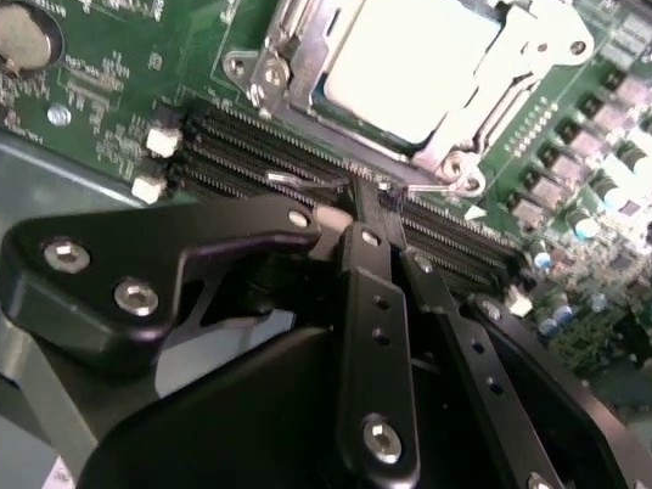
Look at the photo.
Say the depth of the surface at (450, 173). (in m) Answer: Around 0.170 m.
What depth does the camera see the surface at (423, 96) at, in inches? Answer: Looks like 6.0 in.
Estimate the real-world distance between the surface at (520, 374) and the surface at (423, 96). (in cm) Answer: I get 9.1 cm.
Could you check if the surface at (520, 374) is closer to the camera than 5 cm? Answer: no
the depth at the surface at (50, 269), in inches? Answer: Approximately 2.7 in.
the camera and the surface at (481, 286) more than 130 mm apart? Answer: yes
